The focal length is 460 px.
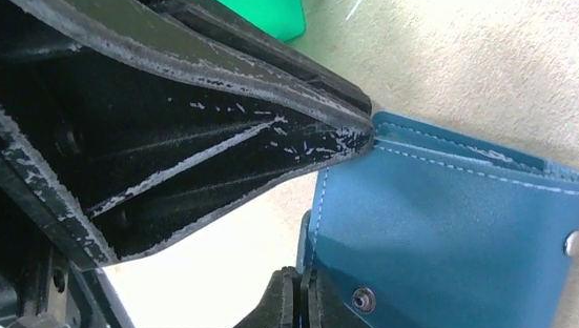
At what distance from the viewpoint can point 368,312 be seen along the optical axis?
131mm

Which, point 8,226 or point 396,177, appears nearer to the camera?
point 8,226

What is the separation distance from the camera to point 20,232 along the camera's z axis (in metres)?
0.102

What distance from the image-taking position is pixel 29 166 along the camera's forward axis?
8.7cm

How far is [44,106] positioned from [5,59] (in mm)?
14

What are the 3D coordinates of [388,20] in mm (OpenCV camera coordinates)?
(34, -49, 155)

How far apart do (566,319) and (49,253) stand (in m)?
0.136

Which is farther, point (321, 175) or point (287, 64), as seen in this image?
point (321, 175)

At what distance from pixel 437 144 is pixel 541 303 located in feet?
0.170

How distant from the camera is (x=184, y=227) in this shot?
124 mm

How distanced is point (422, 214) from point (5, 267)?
10.1 centimetres

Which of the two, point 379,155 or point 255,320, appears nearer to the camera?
point 255,320

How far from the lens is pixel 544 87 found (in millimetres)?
122

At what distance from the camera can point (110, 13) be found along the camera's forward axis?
79 millimetres

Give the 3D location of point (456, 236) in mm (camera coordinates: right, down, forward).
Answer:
(45, 19, 120)

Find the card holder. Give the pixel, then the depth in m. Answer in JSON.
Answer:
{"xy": [455, 236], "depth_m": 0.120}

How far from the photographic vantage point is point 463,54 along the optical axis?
0.450ft

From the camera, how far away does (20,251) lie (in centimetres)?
10.1
